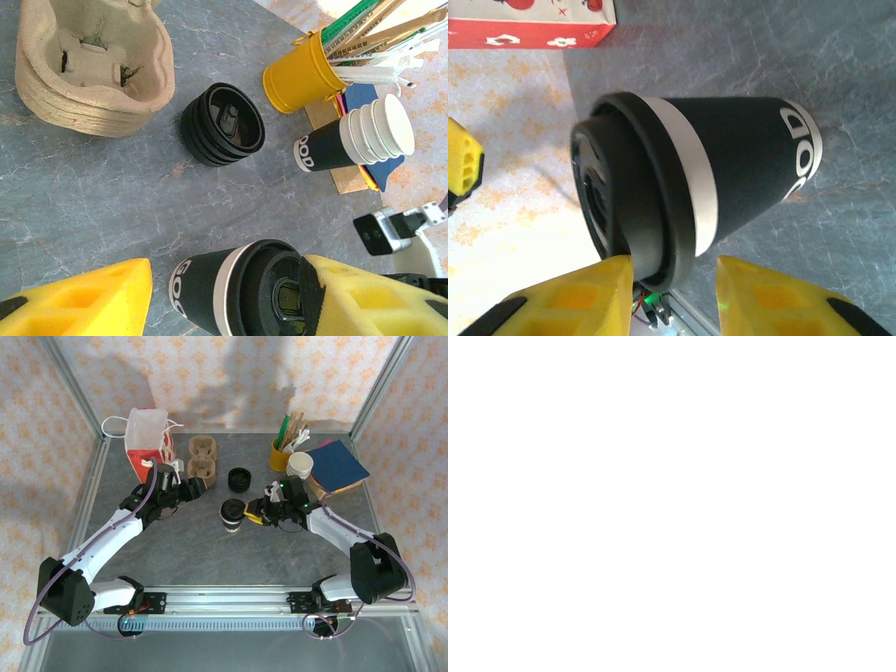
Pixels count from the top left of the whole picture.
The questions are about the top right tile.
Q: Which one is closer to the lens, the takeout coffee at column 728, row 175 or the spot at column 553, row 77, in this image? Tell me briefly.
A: That would be the takeout coffee at column 728, row 175.
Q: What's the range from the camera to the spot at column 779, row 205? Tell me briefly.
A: 20.0cm.
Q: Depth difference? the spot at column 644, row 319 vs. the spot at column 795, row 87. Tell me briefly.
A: Estimated 39.5cm.
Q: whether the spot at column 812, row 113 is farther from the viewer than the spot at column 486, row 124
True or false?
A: false
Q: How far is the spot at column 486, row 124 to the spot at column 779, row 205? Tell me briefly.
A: approx 66.6cm
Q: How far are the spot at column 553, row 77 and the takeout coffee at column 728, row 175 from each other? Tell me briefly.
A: 69.3cm
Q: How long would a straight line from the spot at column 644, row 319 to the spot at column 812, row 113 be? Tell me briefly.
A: About 54.9cm, straight-line.
